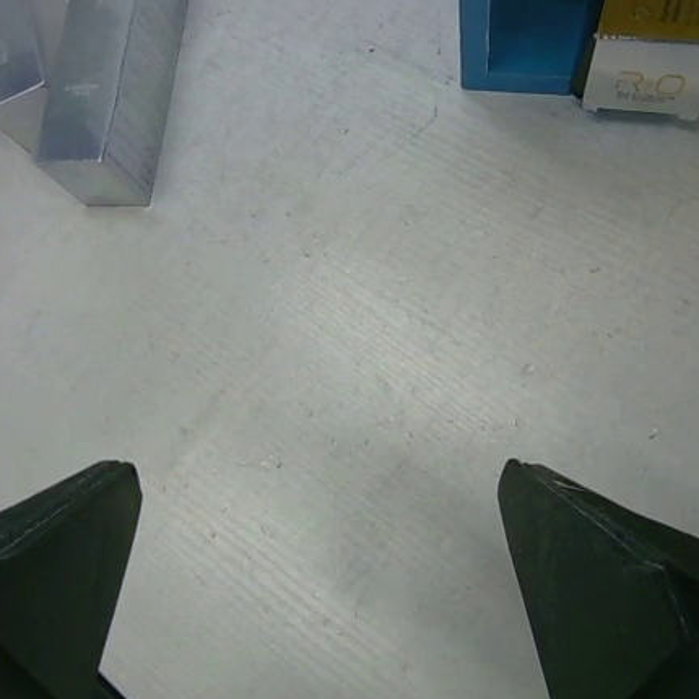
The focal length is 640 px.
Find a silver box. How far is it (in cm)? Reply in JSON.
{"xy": [119, 49], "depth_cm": 29.5}
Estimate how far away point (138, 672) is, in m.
0.278
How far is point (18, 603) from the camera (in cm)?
9.6
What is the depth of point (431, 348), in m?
0.277
